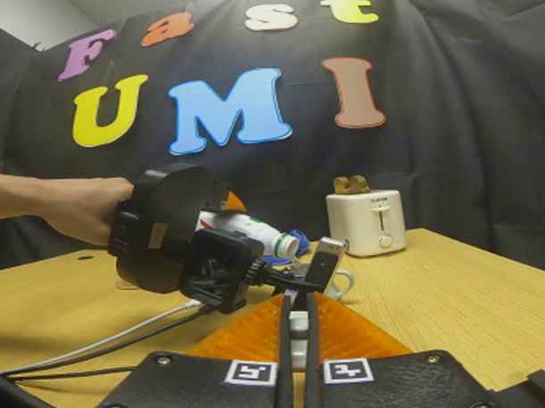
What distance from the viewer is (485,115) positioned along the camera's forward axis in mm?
567

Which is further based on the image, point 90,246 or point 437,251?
point 90,246

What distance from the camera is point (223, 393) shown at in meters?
0.054

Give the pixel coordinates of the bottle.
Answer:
[242,226]

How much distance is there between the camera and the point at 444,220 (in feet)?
2.206

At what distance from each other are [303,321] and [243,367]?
0.049 metres

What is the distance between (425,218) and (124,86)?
1103mm

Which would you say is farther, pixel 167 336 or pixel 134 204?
pixel 167 336

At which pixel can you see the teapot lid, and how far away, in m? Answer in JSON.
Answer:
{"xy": [299, 325], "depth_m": 0.108}

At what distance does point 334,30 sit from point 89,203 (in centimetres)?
89.7

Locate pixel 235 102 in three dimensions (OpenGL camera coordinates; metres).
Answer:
(-0.105, 0.329, -0.712)

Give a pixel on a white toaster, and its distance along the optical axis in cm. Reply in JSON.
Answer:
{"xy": [367, 222], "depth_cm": 51.2}

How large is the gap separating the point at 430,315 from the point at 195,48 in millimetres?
996

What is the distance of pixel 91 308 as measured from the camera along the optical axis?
0.315 m

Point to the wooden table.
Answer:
[491,311]

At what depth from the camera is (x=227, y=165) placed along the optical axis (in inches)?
28.41

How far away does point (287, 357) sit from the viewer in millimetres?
80

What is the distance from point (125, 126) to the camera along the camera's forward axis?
74.0 centimetres

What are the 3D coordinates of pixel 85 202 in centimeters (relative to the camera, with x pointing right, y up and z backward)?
(-15.8, 0.2, -18.5)

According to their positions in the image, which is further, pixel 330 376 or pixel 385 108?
pixel 385 108

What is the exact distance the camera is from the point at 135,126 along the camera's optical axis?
0.739 metres
